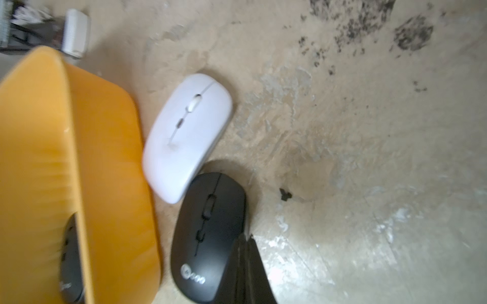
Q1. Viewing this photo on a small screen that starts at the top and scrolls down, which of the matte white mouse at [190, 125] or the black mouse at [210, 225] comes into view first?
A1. The matte white mouse

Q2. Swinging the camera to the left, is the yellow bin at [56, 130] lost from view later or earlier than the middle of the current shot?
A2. Later

